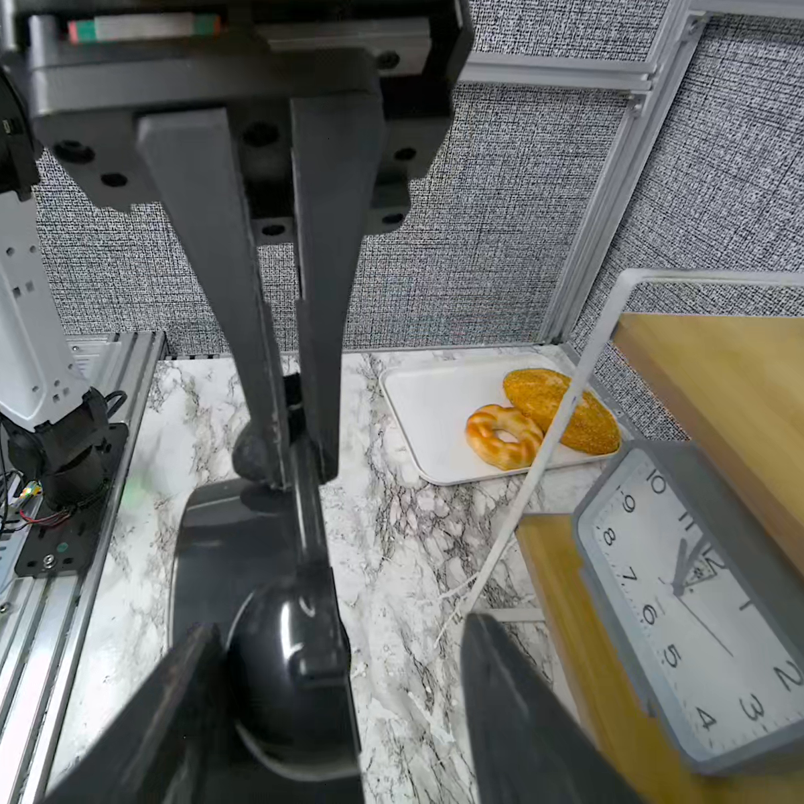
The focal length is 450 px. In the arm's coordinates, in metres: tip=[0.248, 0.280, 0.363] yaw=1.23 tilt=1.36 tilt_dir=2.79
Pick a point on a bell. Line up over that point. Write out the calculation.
Bell: at (286, 662)
Spot straight below the gripper: (345, 646)
Gap right in the picture ≈ -0.012 m
Gap up in the picture ≈ -0.005 m
Picture right, in the arm's axes = (cos(yaw), sin(yaw)) = (cos(1.23), sin(1.23)) = (0.334, 0.942)
Picture up, in the arm's axes = (-sin(yaw), cos(yaw)) = (-0.942, 0.334)
Move = gap right × picture right + gap up × picture up = -0.012 × (0.334, 0.942) + (-0.005) × (-0.942, 0.334) = (0.001, -0.013) m
New position = tip + move = (0.248, 0.280) + (0.001, -0.013) = (0.249, 0.267) m
Distance to move = √(0.001² + (-0.013)²) = 0.013 m
Lined up to begin with (within 0.02 m)? 0.013 < 0.02, so yes
